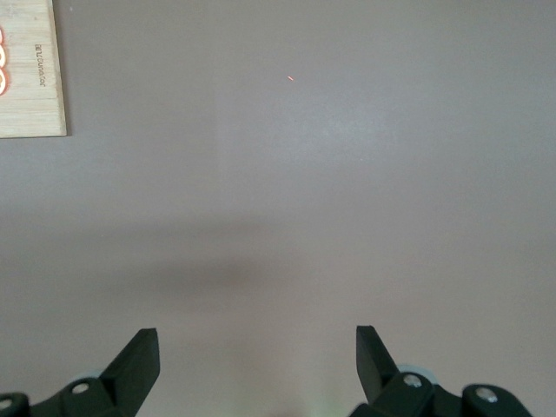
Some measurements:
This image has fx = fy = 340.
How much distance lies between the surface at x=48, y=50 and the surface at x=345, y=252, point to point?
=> approximately 0.641 m
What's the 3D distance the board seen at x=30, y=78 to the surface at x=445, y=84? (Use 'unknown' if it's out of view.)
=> approximately 0.735 m
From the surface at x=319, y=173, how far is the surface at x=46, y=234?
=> approximately 0.531 m
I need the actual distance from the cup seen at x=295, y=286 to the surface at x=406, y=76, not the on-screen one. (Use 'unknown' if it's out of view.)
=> unknown
